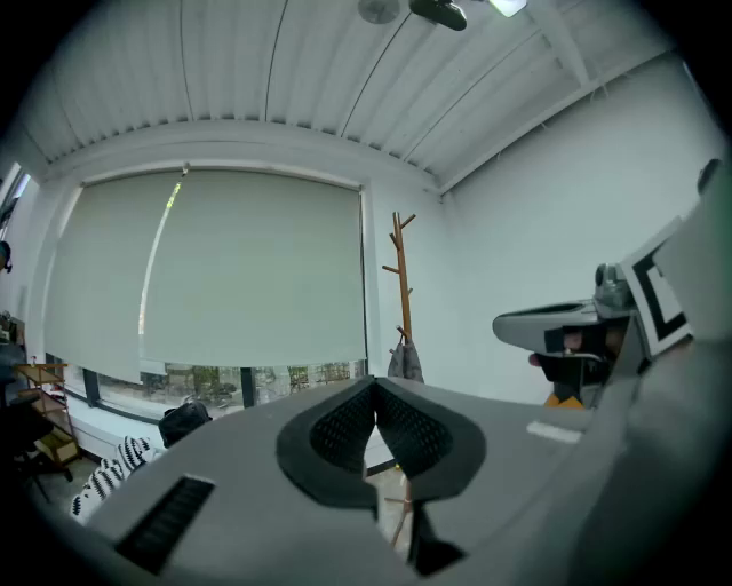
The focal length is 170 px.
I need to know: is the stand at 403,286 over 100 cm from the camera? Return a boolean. false
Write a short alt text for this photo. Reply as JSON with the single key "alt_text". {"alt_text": "Fisheye view past a gripper into a white-walled room with a large window, pale roller blinds and a wooden coat rack."}
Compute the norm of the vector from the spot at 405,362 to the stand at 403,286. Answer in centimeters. 31 cm
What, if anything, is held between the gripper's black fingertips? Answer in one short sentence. The gripper isn't holding anything.
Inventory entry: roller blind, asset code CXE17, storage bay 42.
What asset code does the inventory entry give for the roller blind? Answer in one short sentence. The asset code for the roller blind is CXE17.
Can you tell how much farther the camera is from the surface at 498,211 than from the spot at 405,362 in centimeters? 74 cm
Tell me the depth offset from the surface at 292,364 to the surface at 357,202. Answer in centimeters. 53 cm
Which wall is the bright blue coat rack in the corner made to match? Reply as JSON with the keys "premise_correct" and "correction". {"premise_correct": false, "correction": "The coat rack is not bright blue; it is a brown, wooden-looking colour, and the walls are white."}
